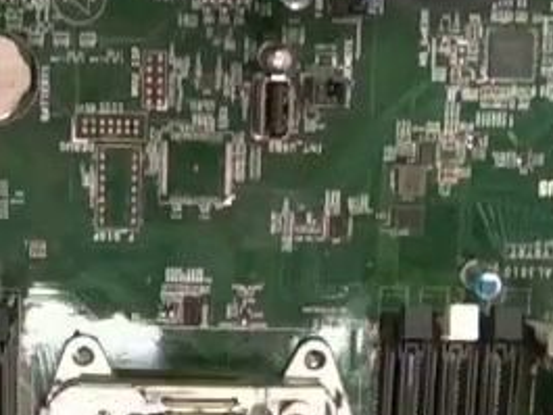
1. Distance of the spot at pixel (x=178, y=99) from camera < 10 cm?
No
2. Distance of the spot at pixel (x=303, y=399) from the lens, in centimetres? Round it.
20 cm
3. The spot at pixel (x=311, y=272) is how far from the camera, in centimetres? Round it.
20 cm
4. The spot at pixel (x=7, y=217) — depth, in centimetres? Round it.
19 cm
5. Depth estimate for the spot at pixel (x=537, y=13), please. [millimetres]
203 mm
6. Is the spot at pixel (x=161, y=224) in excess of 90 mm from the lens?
Yes
